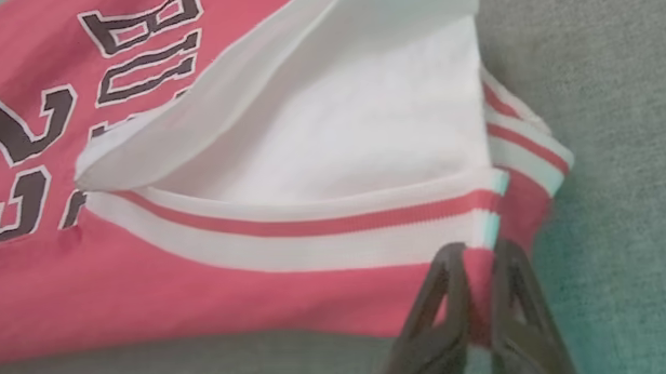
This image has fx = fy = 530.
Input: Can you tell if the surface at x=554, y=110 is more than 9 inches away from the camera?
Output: nope
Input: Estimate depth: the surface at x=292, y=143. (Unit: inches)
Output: about 6.2 inches
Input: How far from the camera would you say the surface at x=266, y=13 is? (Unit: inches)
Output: about 8.8 inches
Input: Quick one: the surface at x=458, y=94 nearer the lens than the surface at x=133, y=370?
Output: yep
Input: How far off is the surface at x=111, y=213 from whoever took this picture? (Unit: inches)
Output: about 7.6 inches
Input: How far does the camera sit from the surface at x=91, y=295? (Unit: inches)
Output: about 7.5 inches
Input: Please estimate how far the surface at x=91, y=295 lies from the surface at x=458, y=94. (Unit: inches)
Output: about 5.3 inches
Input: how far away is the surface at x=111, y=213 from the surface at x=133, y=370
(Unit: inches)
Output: about 2.1 inches
